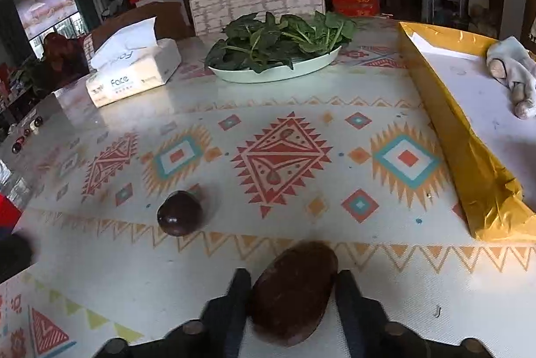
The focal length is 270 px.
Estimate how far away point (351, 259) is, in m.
0.136
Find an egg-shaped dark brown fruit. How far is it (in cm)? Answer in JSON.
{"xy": [289, 298], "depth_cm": 10.3}
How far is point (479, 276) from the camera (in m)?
0.116
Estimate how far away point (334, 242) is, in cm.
14.3
